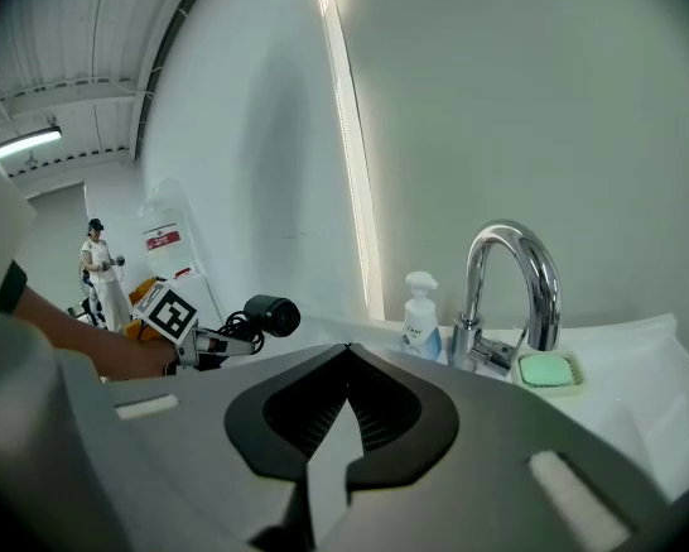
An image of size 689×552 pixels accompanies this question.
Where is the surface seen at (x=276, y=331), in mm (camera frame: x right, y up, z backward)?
(-123, -103, -338)

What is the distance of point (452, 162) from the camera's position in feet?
1.03

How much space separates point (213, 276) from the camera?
0.85 m

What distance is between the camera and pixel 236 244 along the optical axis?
61.9 cm

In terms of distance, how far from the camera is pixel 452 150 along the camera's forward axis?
0.30 meters

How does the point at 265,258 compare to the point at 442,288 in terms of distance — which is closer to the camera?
the point at 442,288

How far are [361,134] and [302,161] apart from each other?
0.17m

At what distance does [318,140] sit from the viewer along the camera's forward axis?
0.33m

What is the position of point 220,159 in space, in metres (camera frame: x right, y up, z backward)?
(-0.436, 0.388, -0.521)

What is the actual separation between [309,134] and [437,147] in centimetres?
26.8

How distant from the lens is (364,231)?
0.47 metres

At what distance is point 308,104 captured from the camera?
11.86 inches

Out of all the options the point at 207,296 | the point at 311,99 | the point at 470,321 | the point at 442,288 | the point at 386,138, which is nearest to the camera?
the point at 470,321

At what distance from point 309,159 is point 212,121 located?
0.54 m

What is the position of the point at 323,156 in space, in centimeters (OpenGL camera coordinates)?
(-4.4, 24.1, -33.9)

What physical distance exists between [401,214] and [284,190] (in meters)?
0.28

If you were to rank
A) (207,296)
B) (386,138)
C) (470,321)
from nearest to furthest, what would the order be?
(470,321)
(386,138)
(207,296)

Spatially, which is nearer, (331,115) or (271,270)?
(331,115)

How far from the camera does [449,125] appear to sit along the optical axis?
11.14 inches

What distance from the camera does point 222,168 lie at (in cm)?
52.9

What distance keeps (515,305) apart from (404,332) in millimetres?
298

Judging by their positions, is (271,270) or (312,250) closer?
(312,250)

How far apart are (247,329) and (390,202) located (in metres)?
0.41
